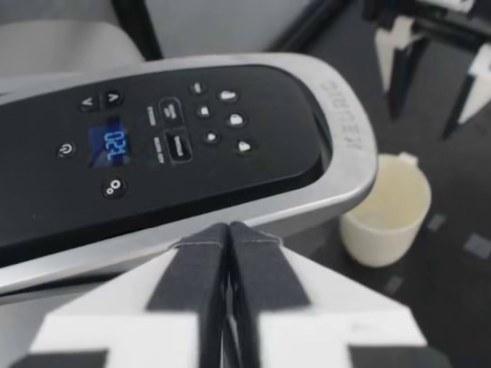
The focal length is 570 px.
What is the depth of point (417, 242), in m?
0.54
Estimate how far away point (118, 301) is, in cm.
7.4
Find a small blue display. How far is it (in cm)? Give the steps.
Pixel: (110, 138)
Opposite edges: (91, 144), (128, 142)
Span in pixels = sqrt((128 - 91)^2 + (144 - 142)^2) = 37 px
Actual span ≈ 1.7 cm
Distance from the camera = focal length * actual span / span in pixels = 570 * 1.7 / 37 = 26.2 cm
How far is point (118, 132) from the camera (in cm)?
26.0
